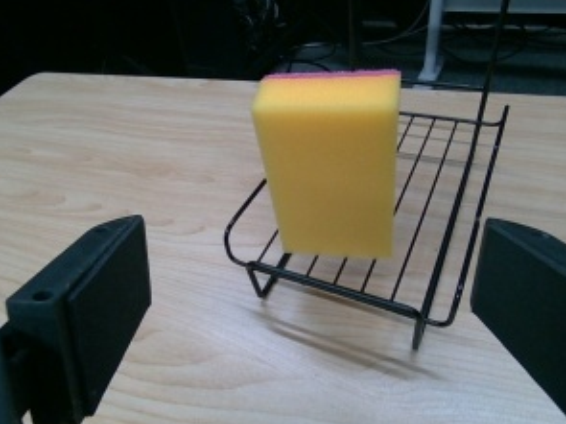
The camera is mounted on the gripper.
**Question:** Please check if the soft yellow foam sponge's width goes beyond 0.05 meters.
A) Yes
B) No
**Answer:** A) Yes

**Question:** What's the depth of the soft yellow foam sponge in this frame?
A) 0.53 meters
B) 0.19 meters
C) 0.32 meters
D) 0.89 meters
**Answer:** B) 0.19 meters

